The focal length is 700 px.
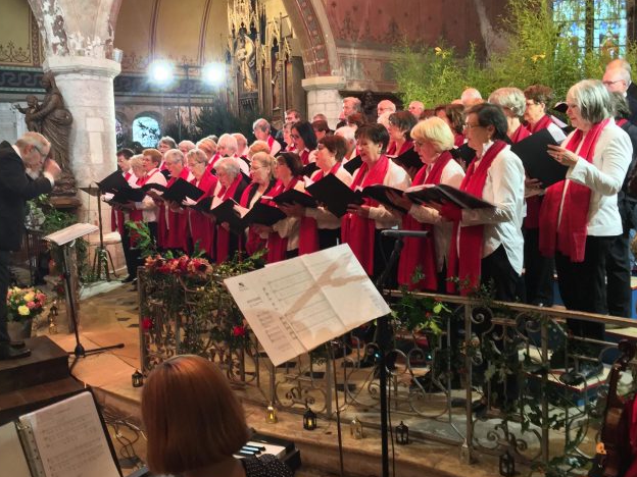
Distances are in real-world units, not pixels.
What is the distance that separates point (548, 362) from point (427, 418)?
865 millimetres

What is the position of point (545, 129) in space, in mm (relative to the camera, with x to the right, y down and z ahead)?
(1411, -677, 4421)

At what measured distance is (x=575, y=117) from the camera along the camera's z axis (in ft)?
13.3

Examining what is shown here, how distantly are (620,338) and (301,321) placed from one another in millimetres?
2987

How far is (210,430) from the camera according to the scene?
68.0 inches

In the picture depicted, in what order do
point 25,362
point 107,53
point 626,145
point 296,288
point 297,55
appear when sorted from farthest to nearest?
1. point 297,55
2. point 107,53
3. point 25,362
4. point 626,145
5. point 296,288

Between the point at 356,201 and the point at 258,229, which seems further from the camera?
the point at 258,229

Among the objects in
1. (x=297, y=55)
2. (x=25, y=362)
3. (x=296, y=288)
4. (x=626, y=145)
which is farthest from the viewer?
(x=297, y=55)

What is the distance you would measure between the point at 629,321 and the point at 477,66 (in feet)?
39.2

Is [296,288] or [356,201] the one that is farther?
[356,201]

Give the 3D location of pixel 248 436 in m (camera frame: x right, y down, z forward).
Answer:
(-0.18, 0.51, 1.83)

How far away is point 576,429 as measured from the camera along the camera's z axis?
12.2 ft

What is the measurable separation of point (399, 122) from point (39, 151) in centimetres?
267

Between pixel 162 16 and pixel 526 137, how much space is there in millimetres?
11637

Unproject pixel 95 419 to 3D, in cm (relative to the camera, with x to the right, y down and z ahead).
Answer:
(-82, 67, 258)

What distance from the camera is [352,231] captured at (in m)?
4.87

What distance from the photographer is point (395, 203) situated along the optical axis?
4.28 meters

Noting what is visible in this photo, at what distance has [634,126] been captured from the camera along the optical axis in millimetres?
4950

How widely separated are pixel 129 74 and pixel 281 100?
10.8 feet

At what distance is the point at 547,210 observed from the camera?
4.23m

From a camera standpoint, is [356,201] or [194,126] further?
[194,126]

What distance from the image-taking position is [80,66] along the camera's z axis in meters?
9.12

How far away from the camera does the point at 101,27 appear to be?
935cm
